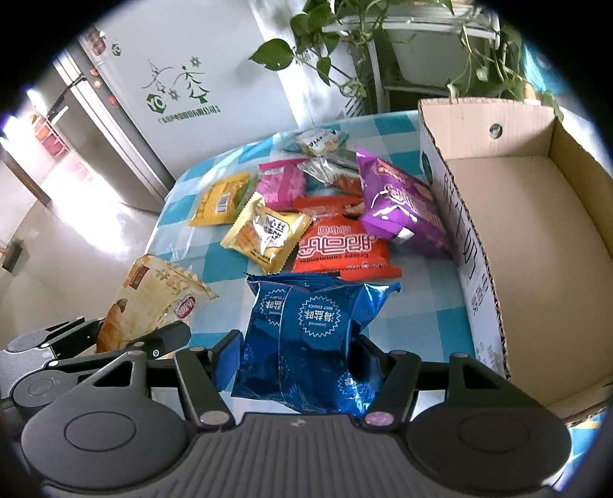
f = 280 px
In this image, which is closer: the spot at (239, 479) or the spot at (397, 372)?
Answer: the spot at (239, 479)
Which is farther away in this picture, the spot at (148, 332) or the spot at (472, 104)?
Answer: the spot at (472, 104)
Would you say the spot at (372, 90) is behind the spot at (253, 176), depth-wise, from the camera's view?
Answer: yes
In three-dimensional space, how far apart are the spot at (397, 372) and the spot at (253, 176)?
Answer: 13.8 in
